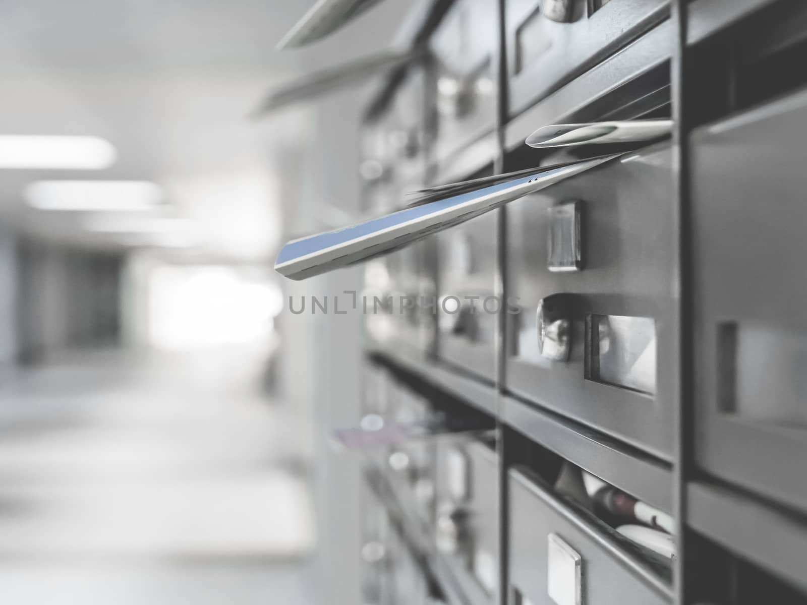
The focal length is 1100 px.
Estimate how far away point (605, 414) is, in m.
0.60
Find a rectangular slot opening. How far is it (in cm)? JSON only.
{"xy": [600, 504], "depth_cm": 65.3}
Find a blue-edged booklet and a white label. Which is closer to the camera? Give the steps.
Blue-edged booklet: at (419, 220), depth ~ 55.4 cm
White label: at (457, 474), depth ~ 86.6 cm
Comparison: 55.4 < 86.6
Answer: blue-edged booklet
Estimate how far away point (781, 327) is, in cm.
46.8
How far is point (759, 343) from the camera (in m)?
0.48
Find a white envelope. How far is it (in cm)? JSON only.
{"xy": [600, 132], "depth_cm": 52.3}
